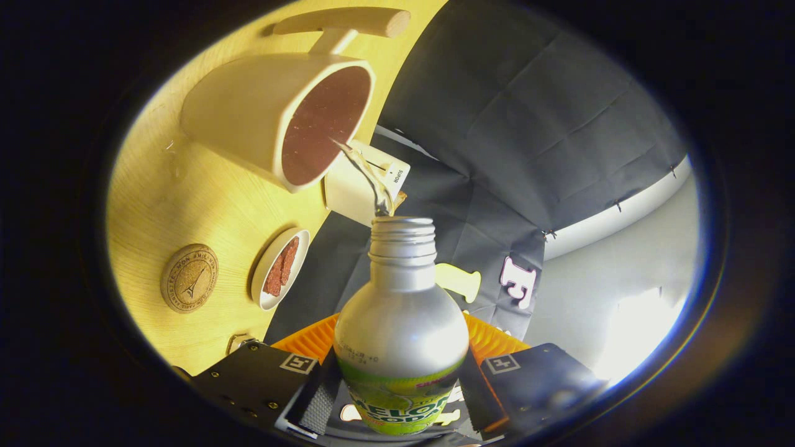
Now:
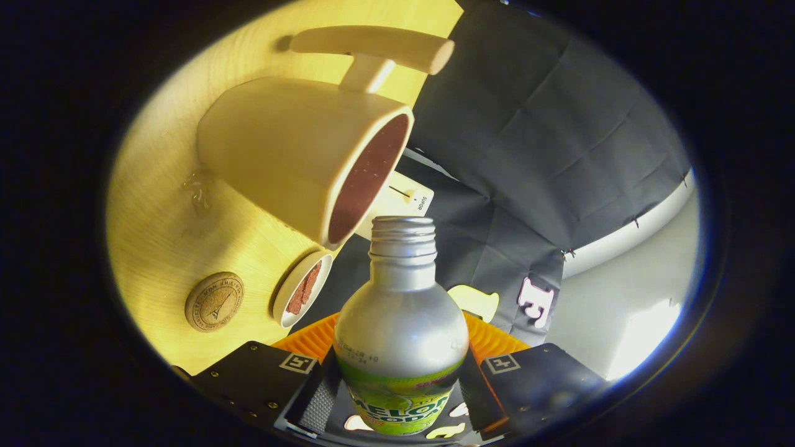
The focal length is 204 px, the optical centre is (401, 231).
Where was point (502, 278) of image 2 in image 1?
[483, 257]
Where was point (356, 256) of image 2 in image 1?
[335, 236]
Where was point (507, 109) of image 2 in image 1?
[489, 90]
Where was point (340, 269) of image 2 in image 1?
[318, 249]
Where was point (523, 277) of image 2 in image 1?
[504, 256]
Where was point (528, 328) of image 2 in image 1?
[512, 309]
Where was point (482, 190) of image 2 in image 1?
[461, 170]
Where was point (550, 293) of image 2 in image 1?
[532, 273]
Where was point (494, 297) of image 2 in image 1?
[476, 276]
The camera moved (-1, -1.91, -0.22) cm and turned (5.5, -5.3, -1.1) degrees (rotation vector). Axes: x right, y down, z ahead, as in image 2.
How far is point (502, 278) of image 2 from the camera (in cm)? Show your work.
Match in image 1: (483, 257)
Lens distortion: too large to triangulate
Estimated depth: about 82.7 cm
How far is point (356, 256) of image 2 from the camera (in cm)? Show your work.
Match in image 1: (335, 236)
Lens distortion: small
Without the rotation = (335, 236) rotated by (-5.5, 5.3, 1.1) degrees = (355, 254)
Shift in y = 254 - 256 = -2 px, too small to triangulate
Estimated depth: about 67.3 cm
